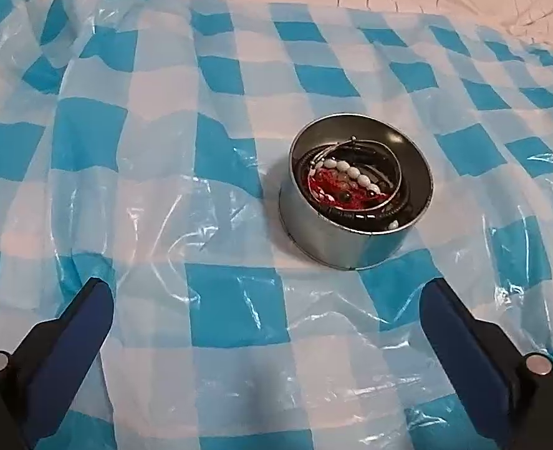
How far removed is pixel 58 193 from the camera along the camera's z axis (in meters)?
0.209

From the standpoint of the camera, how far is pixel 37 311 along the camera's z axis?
189 mm

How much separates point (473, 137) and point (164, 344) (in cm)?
30.4

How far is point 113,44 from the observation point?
0.917ft

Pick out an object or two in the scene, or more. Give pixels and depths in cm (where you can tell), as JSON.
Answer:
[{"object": "blue-and-white checked plastic sheet", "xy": [142, 118], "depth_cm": 25.0}, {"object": "round metal tin", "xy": [353, 226], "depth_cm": 22.1}, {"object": "white bead bracelet", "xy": [351, 167]}]

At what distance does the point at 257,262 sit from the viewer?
0.234m

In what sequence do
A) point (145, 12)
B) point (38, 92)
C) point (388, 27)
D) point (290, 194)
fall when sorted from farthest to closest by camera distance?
1. point (388, 27)
2. point (145, 12)
3. point (38, 92)
4. point (290, 194)

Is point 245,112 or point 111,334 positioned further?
point 245,112

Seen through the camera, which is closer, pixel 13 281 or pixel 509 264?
pixel 13 281

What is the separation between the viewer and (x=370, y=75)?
0.372m

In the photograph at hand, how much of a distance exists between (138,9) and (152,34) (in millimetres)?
41

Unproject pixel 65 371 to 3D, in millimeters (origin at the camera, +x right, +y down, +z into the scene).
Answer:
(-51, 38, 80)

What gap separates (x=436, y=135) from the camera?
32.3 cm

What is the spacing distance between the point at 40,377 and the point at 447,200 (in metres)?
0.285

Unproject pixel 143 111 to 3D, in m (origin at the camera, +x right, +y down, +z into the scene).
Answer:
(-0.095, -0.079, 0.253)

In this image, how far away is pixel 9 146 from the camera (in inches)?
9.19

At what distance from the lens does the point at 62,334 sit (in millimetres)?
81

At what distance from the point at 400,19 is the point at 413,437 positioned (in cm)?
50.6
